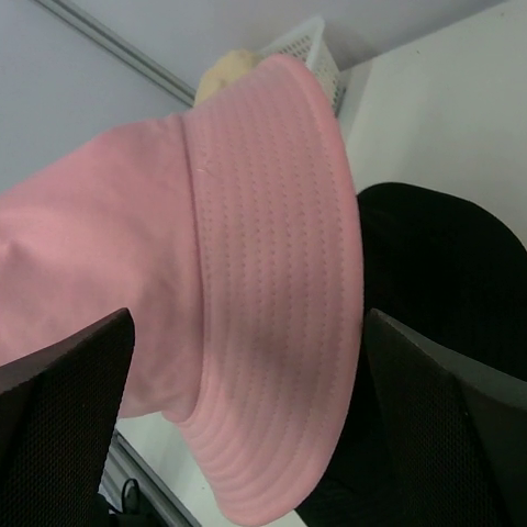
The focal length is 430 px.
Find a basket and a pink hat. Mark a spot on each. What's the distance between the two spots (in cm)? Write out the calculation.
Basket: at (321, 60), depth ≈ 59.9 cm
Pink hat: at (209, 220), depth ≈ 17.3 cm
Difference across the image ≈ 29.2 cm
Depth difference = 59.9 − 17.3 = 42.6 cm
Straight-line distance = √(difference across the image² + depth difference²) = √(29.2² + 42.6²) = 51.6 cm
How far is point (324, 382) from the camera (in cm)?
17.0
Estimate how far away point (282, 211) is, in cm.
16.8
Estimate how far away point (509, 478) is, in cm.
6.6
